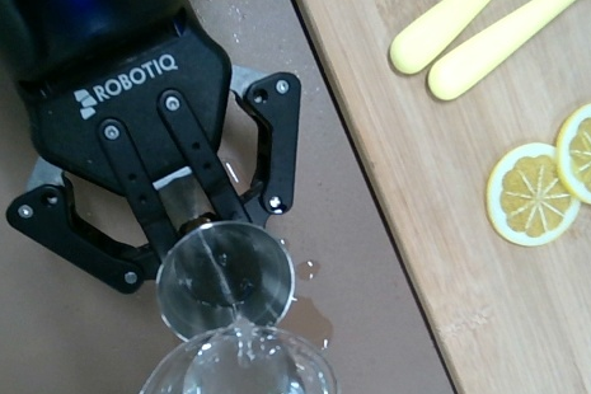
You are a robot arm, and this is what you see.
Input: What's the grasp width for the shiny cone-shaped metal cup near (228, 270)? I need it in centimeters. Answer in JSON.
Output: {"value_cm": 4.4}
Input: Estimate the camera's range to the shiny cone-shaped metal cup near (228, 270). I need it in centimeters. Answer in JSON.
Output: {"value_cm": 16.3}
